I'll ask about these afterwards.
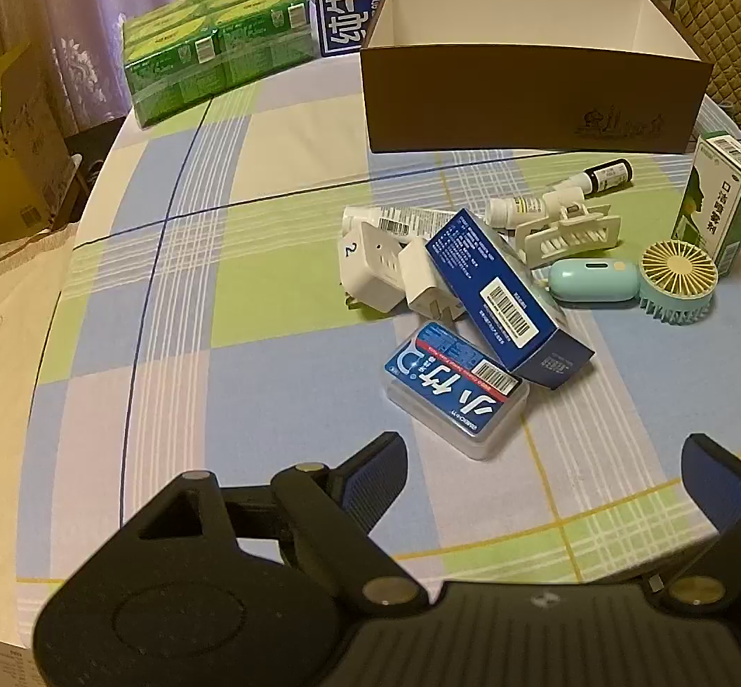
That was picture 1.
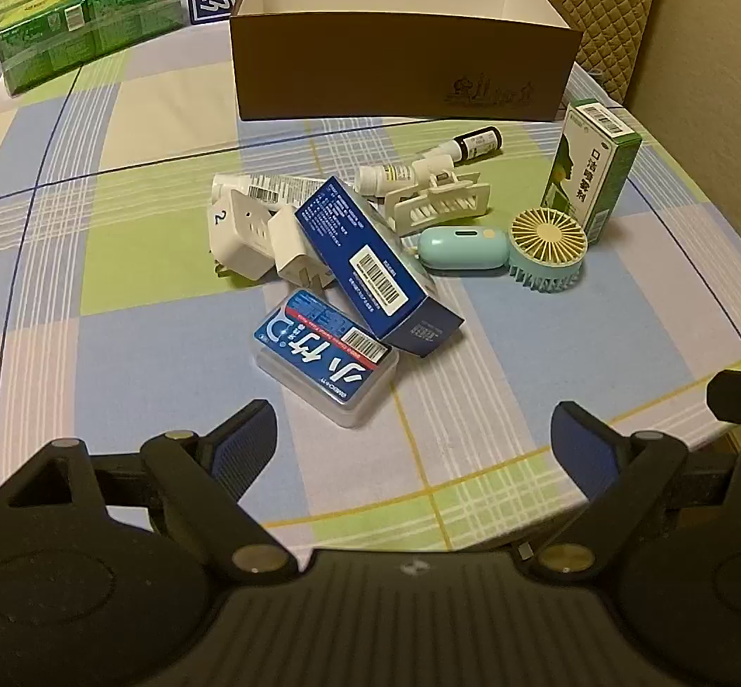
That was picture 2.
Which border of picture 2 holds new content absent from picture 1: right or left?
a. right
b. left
a
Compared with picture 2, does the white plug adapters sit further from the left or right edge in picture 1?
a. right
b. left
b
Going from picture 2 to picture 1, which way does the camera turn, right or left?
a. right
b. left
b
